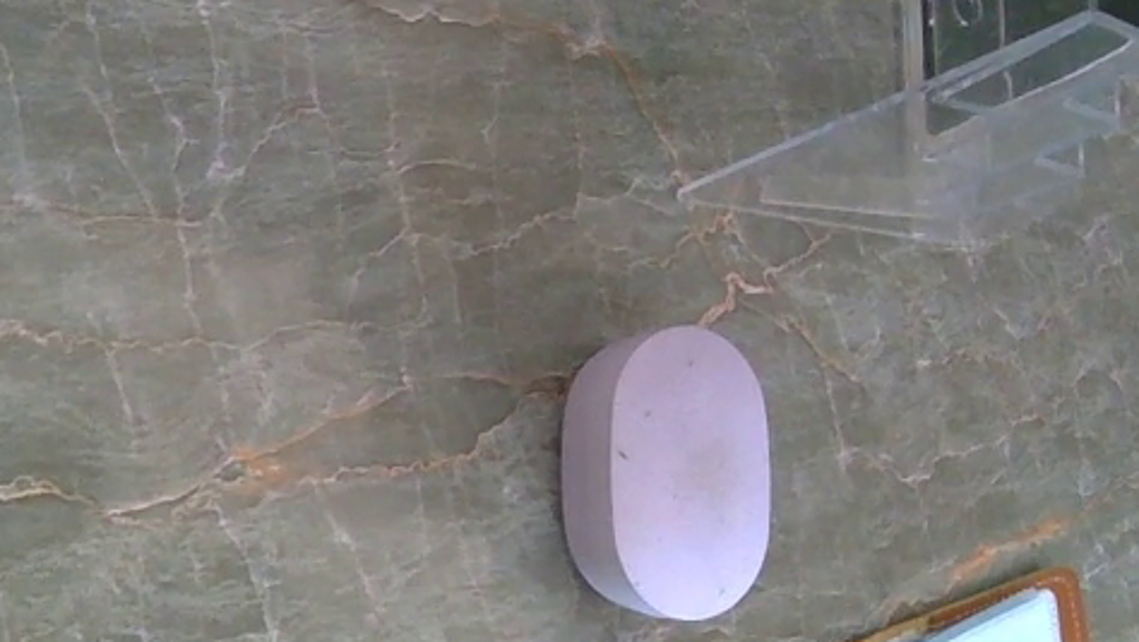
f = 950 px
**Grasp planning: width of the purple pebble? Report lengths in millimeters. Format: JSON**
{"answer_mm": 43}

